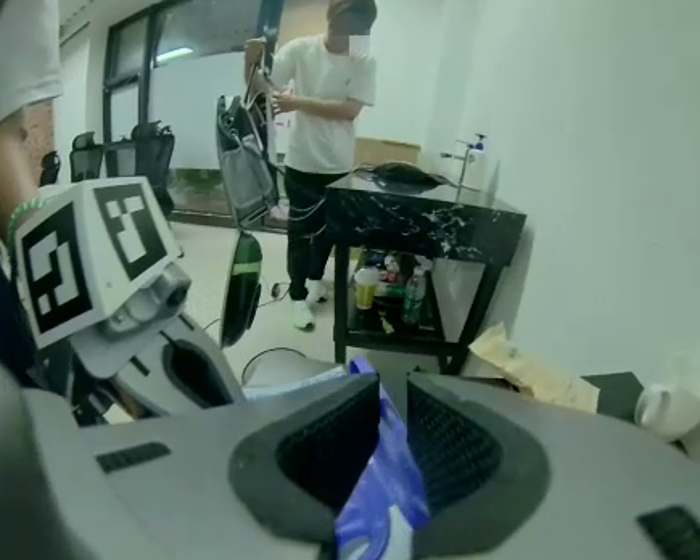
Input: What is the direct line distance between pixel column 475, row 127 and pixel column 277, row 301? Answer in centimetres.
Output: ~151.2 centimetres
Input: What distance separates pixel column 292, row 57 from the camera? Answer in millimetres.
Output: ~812 millimetres
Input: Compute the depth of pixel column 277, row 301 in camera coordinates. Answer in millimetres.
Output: ~1578 millimetres
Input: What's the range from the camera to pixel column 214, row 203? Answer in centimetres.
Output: ~235.7 centimetres
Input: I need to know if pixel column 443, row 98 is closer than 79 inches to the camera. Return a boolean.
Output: true
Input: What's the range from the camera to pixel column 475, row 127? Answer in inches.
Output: ~36.5 inches
